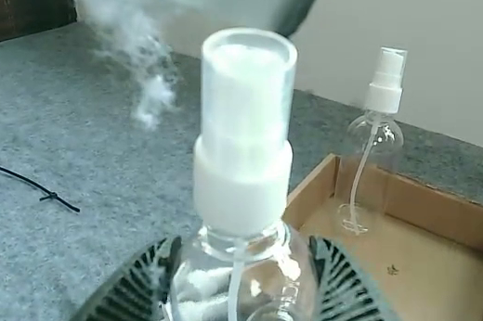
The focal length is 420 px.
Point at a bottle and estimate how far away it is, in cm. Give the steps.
Pixel: (372, 144)
Edges: (349, 231), (398, 49)
Span in pixels = sqrt((398 - 349)^2 + (231 - 49)^2) = 188 px
Actual span ≈ 14.4 cm
Distance = focal length * actual span / span in pixels = 420 * 14.4 / 188 = 32.2 cm
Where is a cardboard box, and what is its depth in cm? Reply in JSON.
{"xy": [445, 255], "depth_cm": 32.0}
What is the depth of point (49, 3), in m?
0.673
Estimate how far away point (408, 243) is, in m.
0.329
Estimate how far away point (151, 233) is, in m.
0.328
